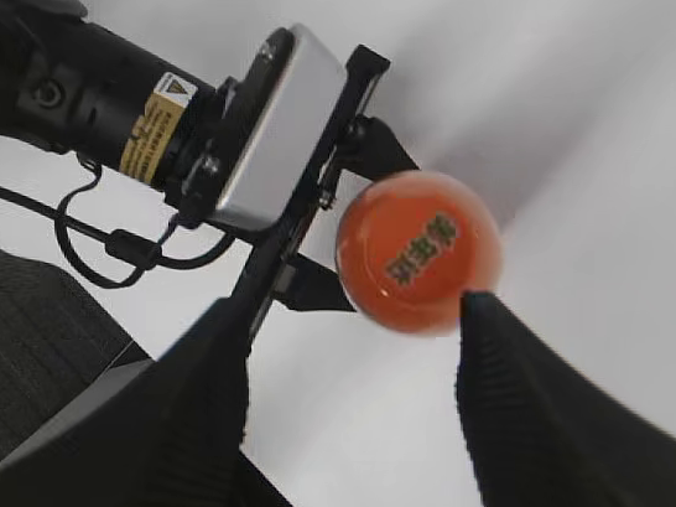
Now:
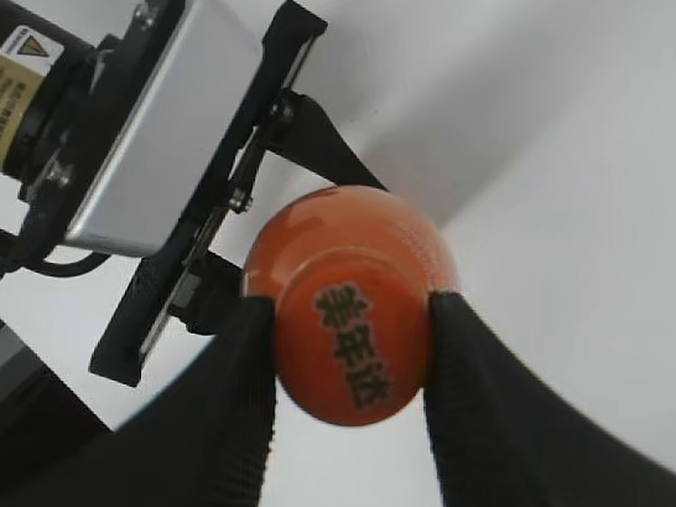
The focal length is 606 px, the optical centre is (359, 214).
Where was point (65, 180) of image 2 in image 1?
[214, 169]
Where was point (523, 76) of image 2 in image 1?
[562, 102]
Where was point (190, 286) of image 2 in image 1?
[287, 275]
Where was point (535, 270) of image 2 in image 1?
[585, 273]
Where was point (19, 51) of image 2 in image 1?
[167, 90]
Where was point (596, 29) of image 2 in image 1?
[626, 58]
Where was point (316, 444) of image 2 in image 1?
[391, 436]
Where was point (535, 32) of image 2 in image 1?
[571, 64]
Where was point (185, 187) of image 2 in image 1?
[295, 172]
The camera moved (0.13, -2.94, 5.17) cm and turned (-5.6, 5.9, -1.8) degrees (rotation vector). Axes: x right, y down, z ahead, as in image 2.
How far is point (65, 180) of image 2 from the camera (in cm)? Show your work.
Same point in image 1: (214, 169)
Lens distortion: small
Corrected for the turn = (214, 169) rotated by (5.6, -5.9, 1.8) degrees = (146, 101)
Parallax in x = 146 - 65 = 81 px
Pixels from centre = 146 - 359 = -213 px
Depth = (focal length * move right - pixels from centre * move ahead) / parallax = (606 * 0.13 - (-213) * 5.17) / 81 = (78.78 - (-1101.21)) / 81 = 1179.99 / 81 = 14.6 cm
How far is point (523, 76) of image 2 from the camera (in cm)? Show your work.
Same point in image 1: (562, 102)
Lens distortion: small
Corrected for the turn = (562, 102) rotated by (5.6, -5.9, 1.8) degrees = (503, 49)
Parallax in y = 49 - 76 = -27 px
Pixels from centre = 49 - 214 = -165 px
Depth = (focal length * move down - pixels from centre * move ahead) / parallax = (606 * (-2.94) - (-165) * 5.17) / (-27) = (-1781.64 - (-853.05)) / (-27) = -928.59 / (-27) = 34.4 cm
